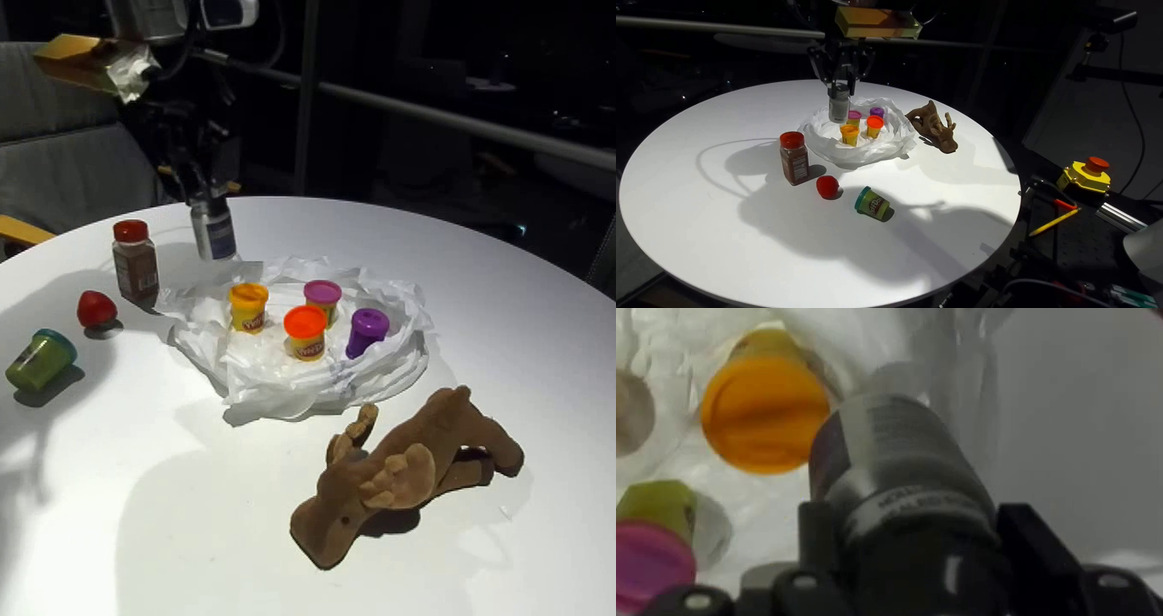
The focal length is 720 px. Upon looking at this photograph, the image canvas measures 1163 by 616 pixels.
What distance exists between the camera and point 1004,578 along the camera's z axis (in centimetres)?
16.2

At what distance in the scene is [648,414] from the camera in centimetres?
31.8

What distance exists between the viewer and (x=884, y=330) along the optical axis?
288mm

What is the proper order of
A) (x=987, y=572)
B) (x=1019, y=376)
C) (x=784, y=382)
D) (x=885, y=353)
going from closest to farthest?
(x=987, y=572) → (x=784, y=382) → (x=885, y=353) → (x=1019, y=376)

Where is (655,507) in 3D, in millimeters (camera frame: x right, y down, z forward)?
(-106, 21, 314)

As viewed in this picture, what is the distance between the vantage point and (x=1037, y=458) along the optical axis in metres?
0.359

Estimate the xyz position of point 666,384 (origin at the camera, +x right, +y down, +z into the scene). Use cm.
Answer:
(-10.1, -3.5, 31.3)

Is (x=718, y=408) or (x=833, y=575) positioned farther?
(x=718, y=408)

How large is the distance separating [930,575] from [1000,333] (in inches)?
7.38

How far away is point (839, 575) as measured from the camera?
134 millimetres

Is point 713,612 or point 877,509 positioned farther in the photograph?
point 877,509

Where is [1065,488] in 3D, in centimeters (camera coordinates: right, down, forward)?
(8.6, 1.3, 37.0)

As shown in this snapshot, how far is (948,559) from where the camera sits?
15.9cm

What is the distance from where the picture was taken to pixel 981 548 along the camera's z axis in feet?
0.529

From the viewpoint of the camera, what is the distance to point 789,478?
0.349m

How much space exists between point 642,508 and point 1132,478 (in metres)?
0.236

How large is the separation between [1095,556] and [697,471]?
21.2 cm

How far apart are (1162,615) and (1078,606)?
13 mm

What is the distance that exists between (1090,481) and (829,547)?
25.2 centimetres

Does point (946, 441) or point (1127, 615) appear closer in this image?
point (1127, 615)

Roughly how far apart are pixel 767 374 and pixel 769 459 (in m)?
0.036

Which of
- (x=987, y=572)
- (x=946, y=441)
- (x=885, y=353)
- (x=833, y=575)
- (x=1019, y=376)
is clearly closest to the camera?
(x=833, y=575)

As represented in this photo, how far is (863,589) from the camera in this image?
0.519 ft
